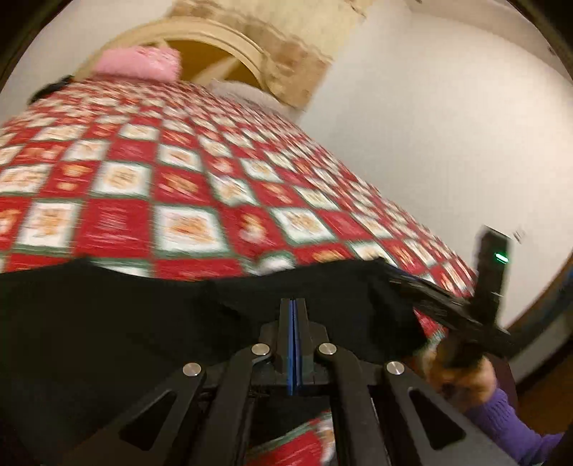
Operator: I'd like to know which is nearer the camera: the point at (220, 165) or the point at (219, 268).
[A] the point at (220, 165)
[B] the point at (219, 268)
Robot: [B] the point at (219, 268)
Operator: How far back from the lens is the point at (132, 204)?
[A] 21cm
[B] 38cm
[C] 68cm
Robot: [A] 21cm
Operator: The point at (354, 394) closer than the point at (146, 198)?
[A] Yes
[B] No
Robot: [A] Yes
Operator: I want to know how far the point at (220, 165) is from the point at (399, 134).
[A] 262cm
[B] 155cm
[C] 443cm
Robot: [B] 155cm
Operator: Please report the distance between the lens and the point at (434, 98).
[A] 108cm
[B] 174cm
Robot: [A] 108cm
Operator: Quick one: depth of the point at (399, 134)?
[A] 252cm
[B] 137cm
[C] 75cm
[D] 462cm
Robot: [B] 137cm
